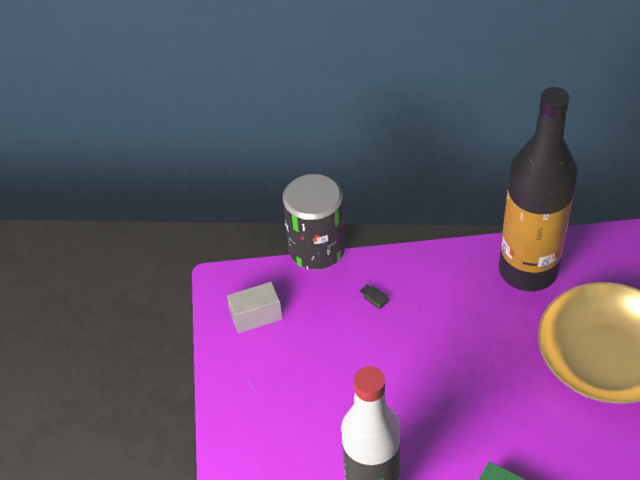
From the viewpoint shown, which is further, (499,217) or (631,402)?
(499,217)

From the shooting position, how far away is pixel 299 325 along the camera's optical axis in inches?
55.45

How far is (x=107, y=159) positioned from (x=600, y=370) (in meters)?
0.928

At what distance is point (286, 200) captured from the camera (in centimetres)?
139.3

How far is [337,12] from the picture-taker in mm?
1622

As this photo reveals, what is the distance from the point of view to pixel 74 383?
1372 millimetres

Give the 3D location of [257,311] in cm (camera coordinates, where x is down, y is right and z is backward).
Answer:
(8.7, -7.6, -138.4)

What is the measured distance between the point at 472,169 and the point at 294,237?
538 mm

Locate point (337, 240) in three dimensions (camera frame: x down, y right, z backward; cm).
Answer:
(0.1, 2.2, -143.0)

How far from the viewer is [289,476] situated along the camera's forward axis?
128.0 cm

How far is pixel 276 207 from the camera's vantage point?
196.7 cm

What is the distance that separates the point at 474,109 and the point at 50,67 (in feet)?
2.150

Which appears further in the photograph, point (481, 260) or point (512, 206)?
point (481, 260)

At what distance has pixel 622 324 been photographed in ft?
4.525

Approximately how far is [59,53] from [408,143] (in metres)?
0.562

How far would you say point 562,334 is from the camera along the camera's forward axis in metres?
1.369
